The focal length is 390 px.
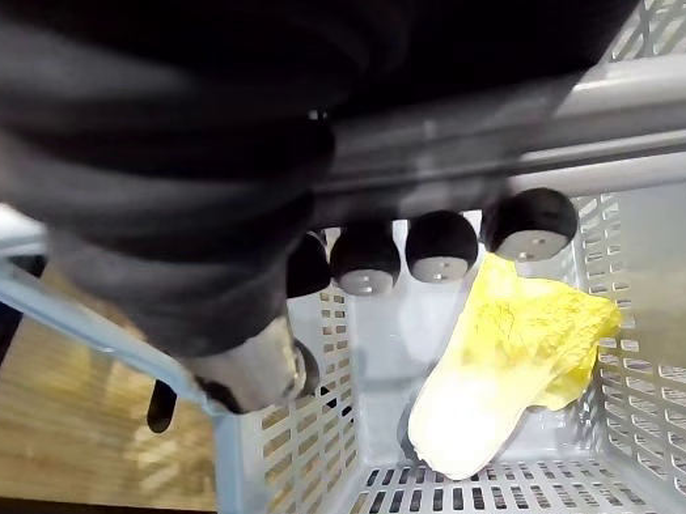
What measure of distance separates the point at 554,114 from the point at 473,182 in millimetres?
20

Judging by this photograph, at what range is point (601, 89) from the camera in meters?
0.066

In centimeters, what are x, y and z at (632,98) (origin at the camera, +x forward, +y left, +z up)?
(6.6, -4.8, 2.6)

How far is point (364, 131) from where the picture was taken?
0.245ft

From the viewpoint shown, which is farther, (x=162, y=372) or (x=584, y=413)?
(x=584, y=413)

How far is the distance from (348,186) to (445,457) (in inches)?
11.10

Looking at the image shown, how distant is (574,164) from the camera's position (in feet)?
0.260

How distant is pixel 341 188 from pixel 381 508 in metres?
0.269

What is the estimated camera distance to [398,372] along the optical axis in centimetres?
34.1

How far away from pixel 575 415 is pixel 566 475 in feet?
0.172

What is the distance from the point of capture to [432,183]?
0.085 m

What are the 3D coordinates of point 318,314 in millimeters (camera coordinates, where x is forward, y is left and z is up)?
(290, 18, -43)

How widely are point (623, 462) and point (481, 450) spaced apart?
0.104 meters

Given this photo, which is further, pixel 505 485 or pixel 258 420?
pixel 505 485

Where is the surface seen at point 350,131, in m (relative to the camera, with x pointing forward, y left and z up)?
(0.075, -0.001, 0.023)

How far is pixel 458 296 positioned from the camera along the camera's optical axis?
33.5 centimetres

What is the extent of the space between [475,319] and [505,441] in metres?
0.112

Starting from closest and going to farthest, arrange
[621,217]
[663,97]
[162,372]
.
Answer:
[663,97] → [162,372] → [621,217]

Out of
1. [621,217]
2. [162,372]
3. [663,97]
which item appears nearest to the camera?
[663,97]

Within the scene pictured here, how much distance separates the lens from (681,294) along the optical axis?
0.218m

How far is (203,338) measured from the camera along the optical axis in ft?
0.231

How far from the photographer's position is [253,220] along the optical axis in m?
0.057

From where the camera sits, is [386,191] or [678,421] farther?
[678,421]
